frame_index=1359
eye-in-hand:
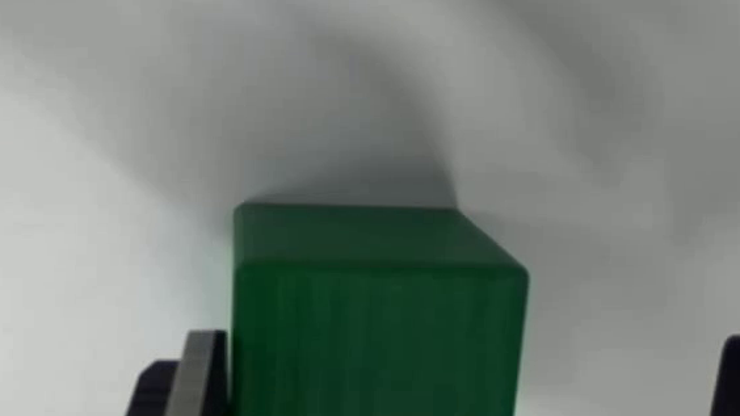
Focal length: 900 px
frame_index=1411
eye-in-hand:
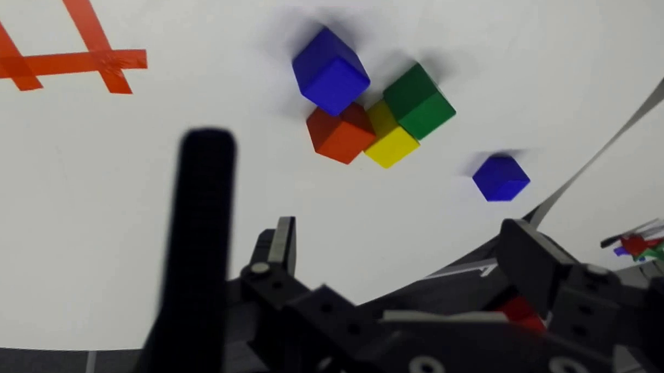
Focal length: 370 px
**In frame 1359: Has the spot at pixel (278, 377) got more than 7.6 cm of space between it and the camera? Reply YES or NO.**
YES.

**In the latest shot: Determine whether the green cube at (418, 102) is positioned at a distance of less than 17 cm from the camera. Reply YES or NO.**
NO.

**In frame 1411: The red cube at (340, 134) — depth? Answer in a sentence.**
From where the picture was taken, the red cube at (340, 134) is about 38.6 cm away.

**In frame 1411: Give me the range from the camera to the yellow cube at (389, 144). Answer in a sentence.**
As far as I can tell, the yellow cube at (389, 144) is 41.6 cm from the camera.

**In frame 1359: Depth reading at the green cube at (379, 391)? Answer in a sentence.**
The distance from the camera to the green cube at (379, 391) is 15.4 cm.

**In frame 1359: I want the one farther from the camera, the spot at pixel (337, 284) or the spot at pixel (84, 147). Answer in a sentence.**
Between the spot at pixel (337, 284) and the spot at pixel (84, 147), the greater distance from the camera belongs to the spot at pixel (84, 147).

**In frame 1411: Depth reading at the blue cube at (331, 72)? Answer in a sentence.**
The picture puts the blue cube at (331, 72) at a depth of 32.3 cm.

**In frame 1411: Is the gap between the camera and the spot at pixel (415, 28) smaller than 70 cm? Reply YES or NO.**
YES.

